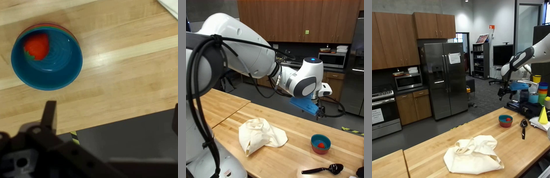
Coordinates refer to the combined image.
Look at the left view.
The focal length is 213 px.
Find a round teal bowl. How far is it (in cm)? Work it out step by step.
Position in the image: (48, 80)
Opposite edges: (46, 23), (46, 90)
Size in the image = 90 - 23 = 67 px
Real size ~ 12.3 cm
Depth = focal length * real size / size in the image = 213 * 12.3 / 67 = 39.1 cm
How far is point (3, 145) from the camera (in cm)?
9.9
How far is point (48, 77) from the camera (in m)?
0.42
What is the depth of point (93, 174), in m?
0.08
